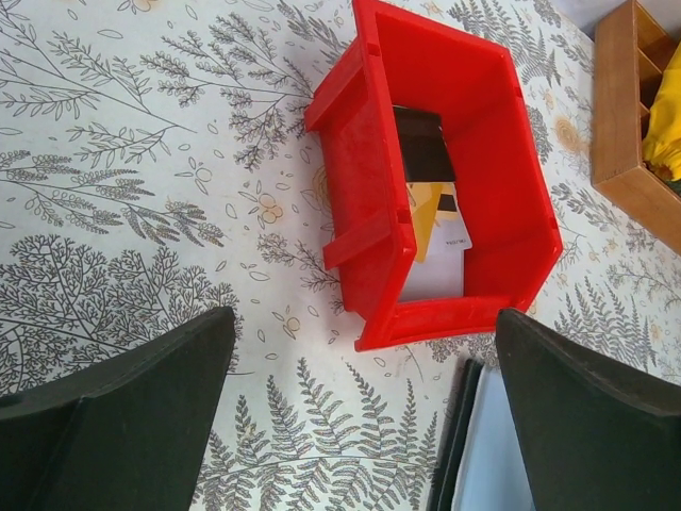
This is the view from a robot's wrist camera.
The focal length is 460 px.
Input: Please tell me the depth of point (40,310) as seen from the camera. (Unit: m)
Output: 0.20 m.
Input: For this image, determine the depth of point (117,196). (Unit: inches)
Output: 9 in.
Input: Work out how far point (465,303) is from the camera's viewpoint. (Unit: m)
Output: 0.26 m.
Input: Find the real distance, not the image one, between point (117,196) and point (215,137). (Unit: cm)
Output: 6 cm.
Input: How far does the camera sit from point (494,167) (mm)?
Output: 293 mm.
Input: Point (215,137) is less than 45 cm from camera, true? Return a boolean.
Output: True
